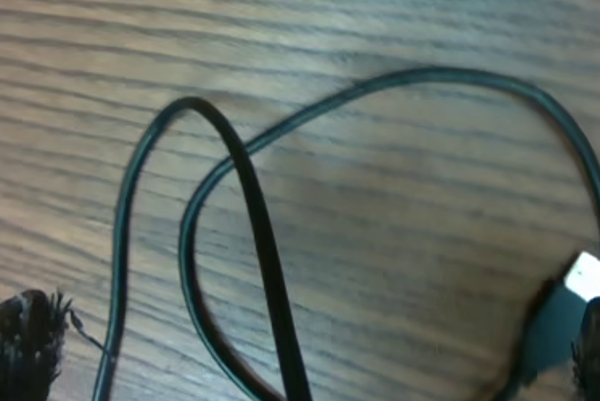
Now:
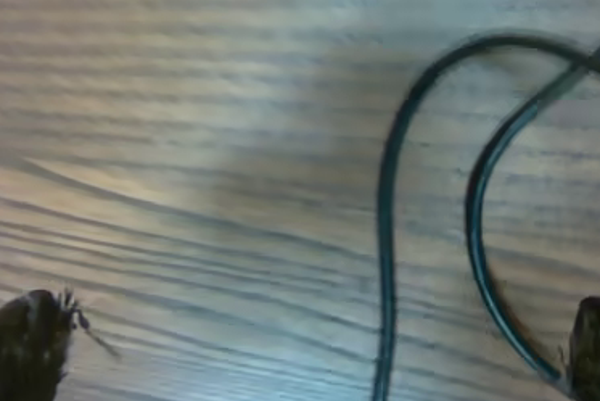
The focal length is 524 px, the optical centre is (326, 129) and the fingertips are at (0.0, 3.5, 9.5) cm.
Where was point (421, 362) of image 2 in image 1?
[142, 353]
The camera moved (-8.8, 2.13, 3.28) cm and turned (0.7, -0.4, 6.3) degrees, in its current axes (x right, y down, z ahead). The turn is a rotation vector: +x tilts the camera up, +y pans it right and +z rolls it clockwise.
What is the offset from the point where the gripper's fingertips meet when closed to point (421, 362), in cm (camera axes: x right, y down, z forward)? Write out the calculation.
Same point in image 1: (142, 353)
Lens distortion: small
With the camera's turn undone = (142, 353) rotated by (-0.7, 0.4, -6.3) degrees = (171, 379)
Parallax in x = 171 - 421 = -250 px
Pixels from centre = 171 - 326 = -155 px
Depth = (focal length * move right - pixels from centre * move ahead) / parallax = (524 * (-8.8) - (-155) * 3.28) / (-250) = (-4611.2 - (-508.4)) / (-250) = -4102.8 / (-250) = 16.4 cm
Right of the camera = (x - centre x) * depth / focal length = (421 - 326) * 16.4 / 524 = 3.0 cm
Down from the camera = (y - centre y) * depth / focal length = (362 - 129) * 16.4 / 524 = 7.3 cm
From the fingertips = (right, down, depth) - fingertips = (3.0, 7.3, 16.4) - (0.0, 3.5, 9.5) = (3.0, 3.8, 6.9) cm
Between the fingers? no
